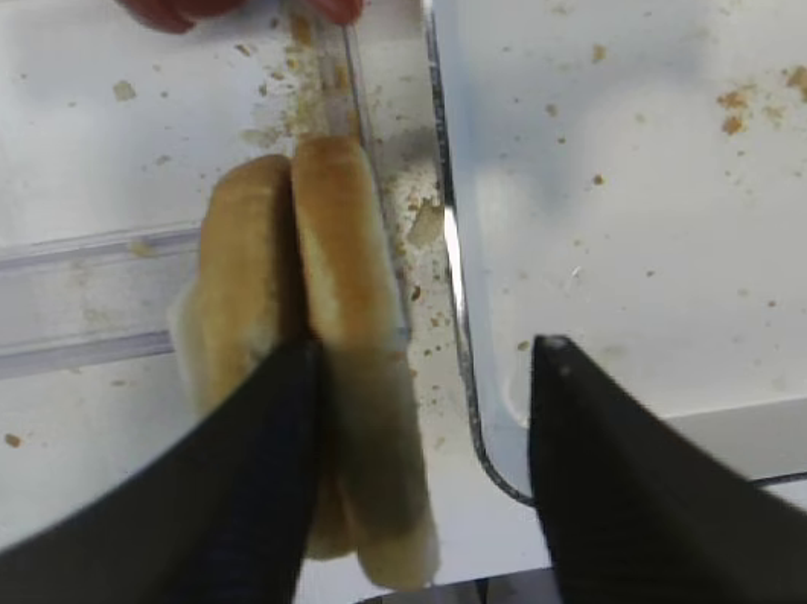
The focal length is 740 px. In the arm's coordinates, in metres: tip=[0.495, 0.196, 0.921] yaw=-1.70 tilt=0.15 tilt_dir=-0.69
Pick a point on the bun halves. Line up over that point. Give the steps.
Bun halves: pixel (337, 391)
Going straight down, the gripper lands at: (428, 391)
Offset right in the image ≈ -0.014 m
Offset up in the image ≈ 0.002 m
Image right, in the arm's axes = (cos(yaw), sin(yaw)) = (cos(-1.70), sin(-1.70)) = (-0.129, -0.992)
Image up, in the arm's axes = (-sin(yaw), cos(yaw)) = (0.992, -0.129)
Move = offset right × image right + offset up × image up = -0.014 × (-0.129, -0.992) + 0.002 × (0.992, -0.129) = (0.004, 0.014) m
Target = tip + move = (0.495, 0.196) + (0.004, 0.014) = (0.499, 0.210) m
Distance to move = √(0.004² + 0.014²) = 0.015 m
Lined up already (within 0.02 m)? 0.015 < 0.02, so yes
